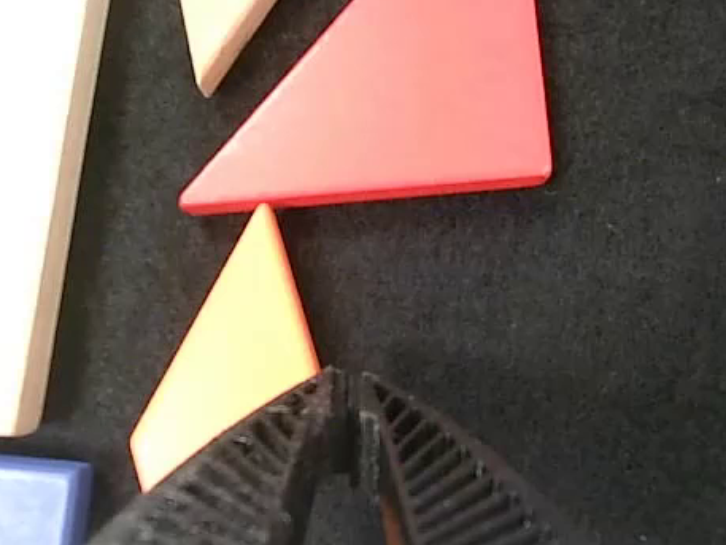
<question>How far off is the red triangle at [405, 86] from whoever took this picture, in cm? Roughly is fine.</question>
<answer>In this image, the depth of the red triangle at [405, 86] is roughly 13 cm.</answer>
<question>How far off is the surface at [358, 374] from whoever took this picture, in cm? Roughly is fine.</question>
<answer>In this image, the depth of the surface at [358, 374] is roughly 13 cm.</answer>
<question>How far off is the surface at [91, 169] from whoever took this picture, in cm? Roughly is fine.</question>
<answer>In this image, the depth of the surface at [91, 169] is roughly 14 cm.</answer>
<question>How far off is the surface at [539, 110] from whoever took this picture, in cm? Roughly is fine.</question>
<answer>In this image, the depth of the surface at [539, 110] is roughly 13 cm.</answer>
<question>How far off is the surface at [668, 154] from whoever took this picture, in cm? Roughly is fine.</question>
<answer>In this image, the depth of the surface at [668, 154] is roughly 13 cm.</answer>
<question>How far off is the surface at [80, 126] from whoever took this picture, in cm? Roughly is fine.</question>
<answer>In this image, the depth of the surface at [80, 126] is roughly 14 cm.</answer>
